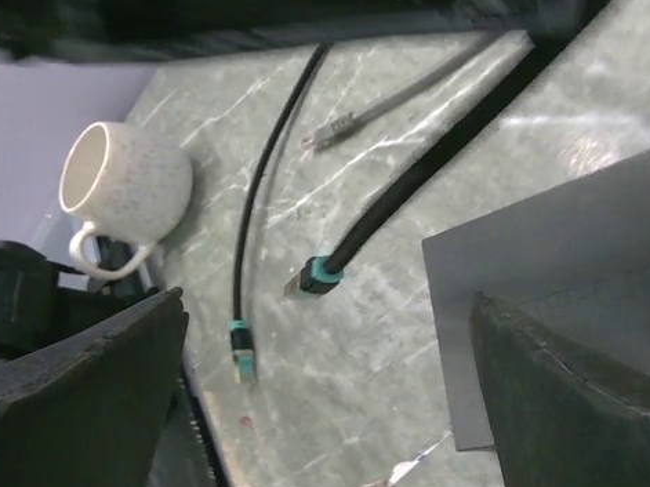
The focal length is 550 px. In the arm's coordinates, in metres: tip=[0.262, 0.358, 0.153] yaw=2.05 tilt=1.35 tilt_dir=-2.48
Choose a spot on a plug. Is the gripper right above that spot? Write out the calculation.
Plug: at (313, 280)
Going straight down, the gripper lands at: (530, 370)
Gap right in the image: about -0.033 m
Gap up in the image: about 0.023 m
Image right, in the arm's axes = (cos(yaw), sin(yaw)) = (cos(2.05), sin(2.05)) = (-0.461, 0.887)
Image up, in the arm's axes = (-sin(yaw), cos(yaw)) = (-0.887, -0.461)
Move = gap right * image right + gap up * image up = -0.033 * (-0.461, 0.887) + 0.023 * (-0.887, -0.461) = (-0.005, -0.040) m
Target = tip + move = (0.262, 0.358) + (-0.005, -0.040) = (0.257, 0.318) m
Distance to move = sqrt((-0.005)^2 + (-0.040)^2) = 0.040 m
Lined up (within 0.02 m)? 0.040 >= 0.02, so no
